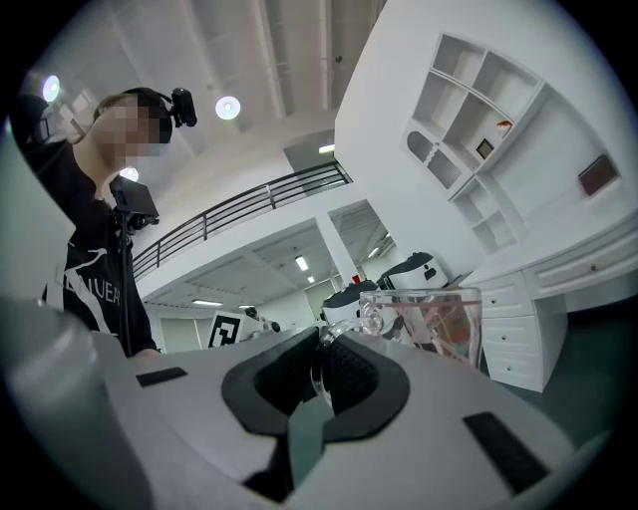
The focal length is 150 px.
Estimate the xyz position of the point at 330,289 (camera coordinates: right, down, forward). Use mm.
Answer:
(455, 1638, 6776)

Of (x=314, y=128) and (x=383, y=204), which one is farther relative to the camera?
(x=314, y=128)

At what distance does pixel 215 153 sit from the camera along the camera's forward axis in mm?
3131

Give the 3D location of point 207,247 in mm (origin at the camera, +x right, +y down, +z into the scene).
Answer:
(-2175, -120, 2512)

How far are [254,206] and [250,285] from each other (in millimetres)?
2655

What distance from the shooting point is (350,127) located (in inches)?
79.10

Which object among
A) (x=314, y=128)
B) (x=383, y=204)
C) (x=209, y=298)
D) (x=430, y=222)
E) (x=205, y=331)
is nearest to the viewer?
(x=430, y=222)

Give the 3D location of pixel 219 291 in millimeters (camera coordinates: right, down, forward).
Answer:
(-3062, 1147, 4014)

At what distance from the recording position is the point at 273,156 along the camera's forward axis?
3.277 metres

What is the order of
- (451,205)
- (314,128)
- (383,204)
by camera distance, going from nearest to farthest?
(451,205) → (383,204) → (314,128)

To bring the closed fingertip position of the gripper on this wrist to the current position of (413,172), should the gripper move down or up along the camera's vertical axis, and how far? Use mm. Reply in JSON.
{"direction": "up", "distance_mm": 906}

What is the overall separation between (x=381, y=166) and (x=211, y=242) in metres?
3.163

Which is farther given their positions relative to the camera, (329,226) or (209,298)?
(209,298)

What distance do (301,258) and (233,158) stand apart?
3.181 metres

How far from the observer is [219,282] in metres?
3.535

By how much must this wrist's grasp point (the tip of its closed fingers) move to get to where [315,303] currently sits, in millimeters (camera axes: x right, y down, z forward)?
(-221, 2203, 6528)

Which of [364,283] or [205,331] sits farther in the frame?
[205,331]

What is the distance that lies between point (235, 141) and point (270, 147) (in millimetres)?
1057

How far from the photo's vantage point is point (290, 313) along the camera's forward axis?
6.504 m

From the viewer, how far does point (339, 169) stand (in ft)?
10.099

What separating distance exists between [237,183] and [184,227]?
1621 millimetres

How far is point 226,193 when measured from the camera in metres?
3.003

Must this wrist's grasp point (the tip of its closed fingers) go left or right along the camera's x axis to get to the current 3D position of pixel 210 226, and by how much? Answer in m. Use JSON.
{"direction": "left", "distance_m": 2.342}

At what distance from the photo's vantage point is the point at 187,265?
243.7cm

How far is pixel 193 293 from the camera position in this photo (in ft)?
11.204

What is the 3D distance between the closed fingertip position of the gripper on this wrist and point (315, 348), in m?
0.018

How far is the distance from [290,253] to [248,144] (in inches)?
121.74
